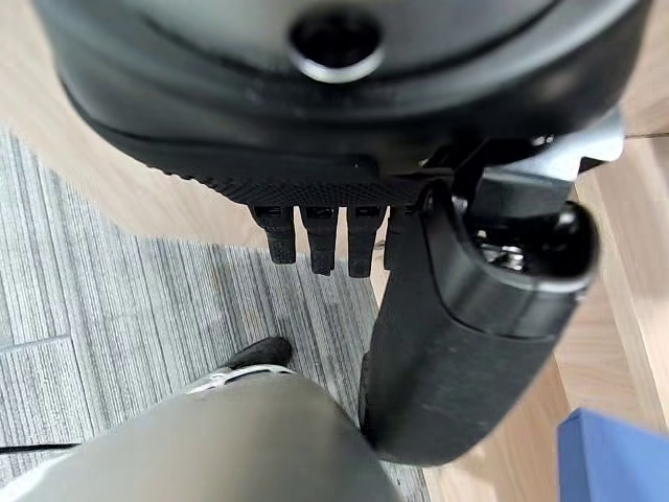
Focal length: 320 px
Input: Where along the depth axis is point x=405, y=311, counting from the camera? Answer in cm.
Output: Approximately 6.7 centimeters.
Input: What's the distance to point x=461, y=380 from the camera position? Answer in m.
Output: Looks like 0.064 meters.
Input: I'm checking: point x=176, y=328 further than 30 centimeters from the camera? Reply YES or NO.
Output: YES
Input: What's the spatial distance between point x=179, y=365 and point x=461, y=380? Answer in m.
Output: Estimated: 0.626 meters.
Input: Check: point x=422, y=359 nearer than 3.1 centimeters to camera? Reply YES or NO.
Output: NO
